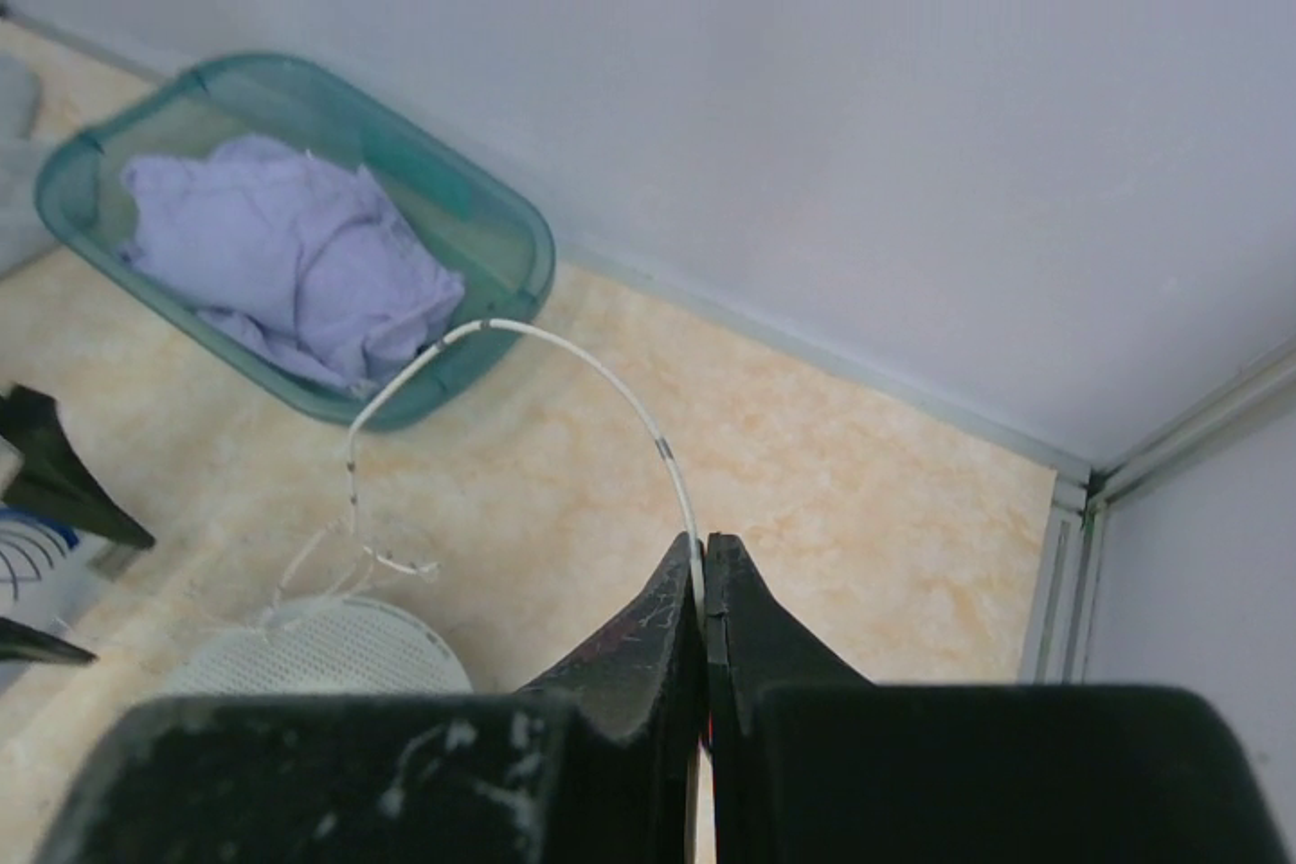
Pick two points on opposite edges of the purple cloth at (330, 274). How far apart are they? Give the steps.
True size ~ 25.7 cm
Edges: (152, 155), (430, 341)
Size in the image = sqrt((430 - 152)**2 + (341 - 155)**2) = 334 px
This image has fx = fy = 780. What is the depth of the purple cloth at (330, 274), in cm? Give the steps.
Depth = focal length * true size / size in the image = 780 * 25.7 / 334 = 60.0 cm
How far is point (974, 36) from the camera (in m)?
0.468
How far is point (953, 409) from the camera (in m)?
0.741
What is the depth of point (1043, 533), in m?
0.696
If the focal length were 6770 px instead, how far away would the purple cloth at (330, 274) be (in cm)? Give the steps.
Depth = focal length * true size / size in the image = 6770 * 25.7 / 334 = 520.9 cm
